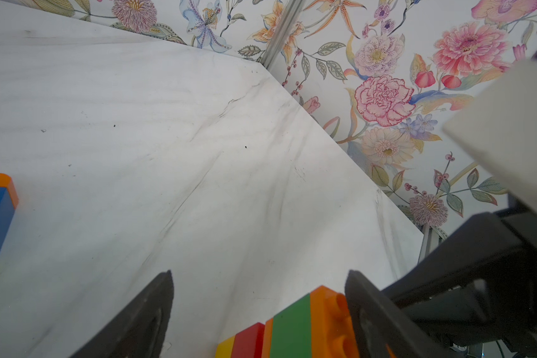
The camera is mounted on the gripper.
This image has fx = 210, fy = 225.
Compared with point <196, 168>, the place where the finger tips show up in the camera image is lower.
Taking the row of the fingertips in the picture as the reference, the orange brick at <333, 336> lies below it.
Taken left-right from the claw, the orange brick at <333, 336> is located 1.2 inches to the right.
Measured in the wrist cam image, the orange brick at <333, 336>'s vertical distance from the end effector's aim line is 0.3 inches down.
